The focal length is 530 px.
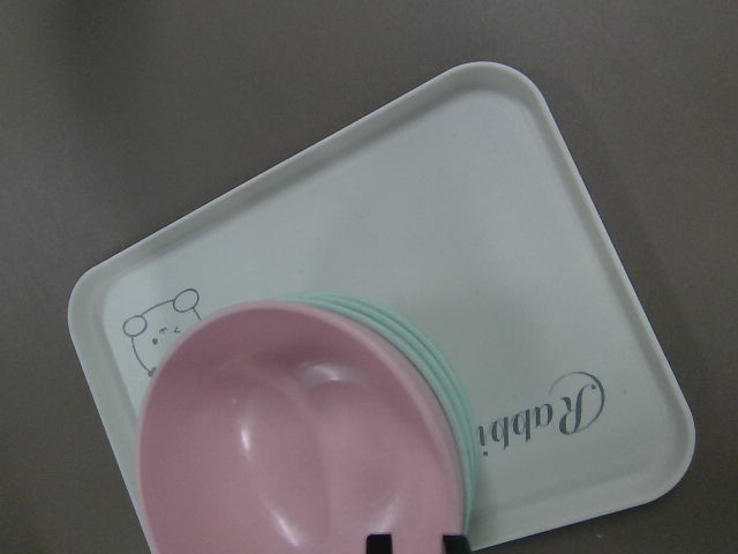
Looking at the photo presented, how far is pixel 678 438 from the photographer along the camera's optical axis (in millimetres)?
240

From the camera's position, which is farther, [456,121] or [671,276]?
[456,121]

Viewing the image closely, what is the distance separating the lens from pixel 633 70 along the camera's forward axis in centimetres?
24.7

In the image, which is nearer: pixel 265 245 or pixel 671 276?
pixel 671 276

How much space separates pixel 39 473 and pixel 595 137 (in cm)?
40.0

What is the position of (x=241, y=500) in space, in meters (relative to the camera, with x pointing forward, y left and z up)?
(0.247, 0.060, -0.104)

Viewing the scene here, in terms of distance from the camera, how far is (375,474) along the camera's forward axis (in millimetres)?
254

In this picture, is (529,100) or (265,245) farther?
(265,245)

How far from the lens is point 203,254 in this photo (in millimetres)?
315

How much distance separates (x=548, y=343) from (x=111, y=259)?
25.9 centimetres

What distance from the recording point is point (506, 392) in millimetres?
265

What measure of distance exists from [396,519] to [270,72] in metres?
0.24

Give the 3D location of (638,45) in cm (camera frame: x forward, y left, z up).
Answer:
(24.6, -12.4, 10.6)

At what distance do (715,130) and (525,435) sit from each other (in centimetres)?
16.5

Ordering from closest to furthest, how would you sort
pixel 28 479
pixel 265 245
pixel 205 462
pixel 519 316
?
1. pixel 205 462
2. pixel 519 316
3. pixel 265 245
4. pixel 28 479

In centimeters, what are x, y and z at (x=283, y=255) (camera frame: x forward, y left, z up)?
(30.0, 4.9, 1.1)

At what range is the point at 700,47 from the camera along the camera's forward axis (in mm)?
239

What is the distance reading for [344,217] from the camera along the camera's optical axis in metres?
0.29

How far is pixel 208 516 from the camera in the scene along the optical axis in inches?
9.30

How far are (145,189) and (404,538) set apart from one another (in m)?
0.24

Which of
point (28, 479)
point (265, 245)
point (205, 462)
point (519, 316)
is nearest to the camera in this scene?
point (205, 462)

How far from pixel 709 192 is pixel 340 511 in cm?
22.6

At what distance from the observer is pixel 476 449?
269 mm
